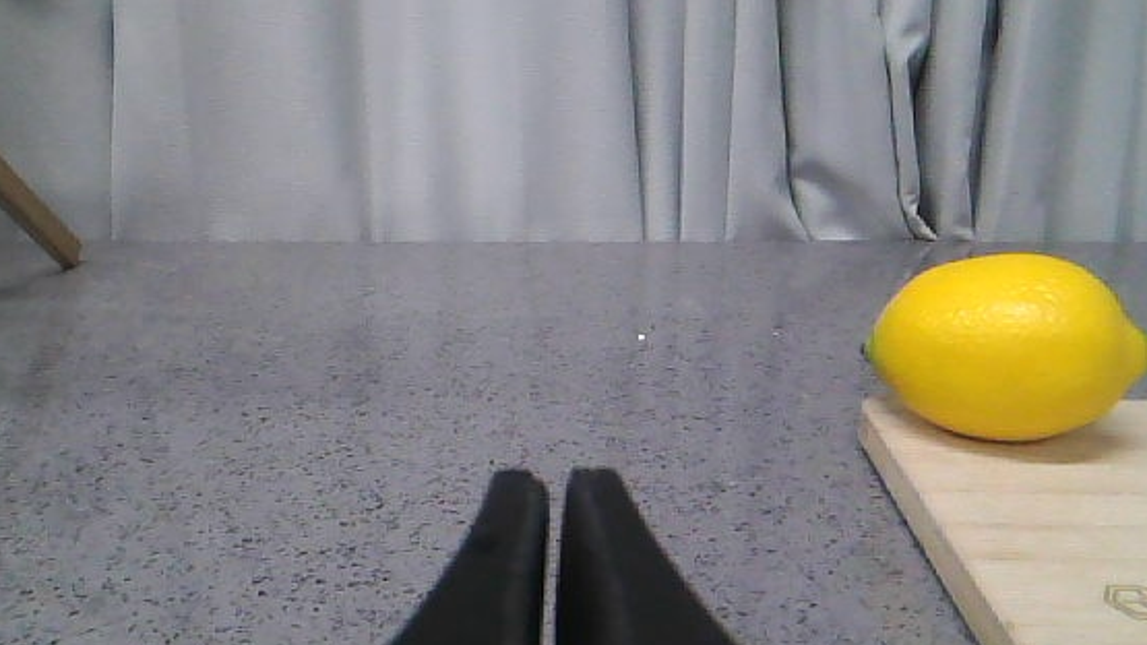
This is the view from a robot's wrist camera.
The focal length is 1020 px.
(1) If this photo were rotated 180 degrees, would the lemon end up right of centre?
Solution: no
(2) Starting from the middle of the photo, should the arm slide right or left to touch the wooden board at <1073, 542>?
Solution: right
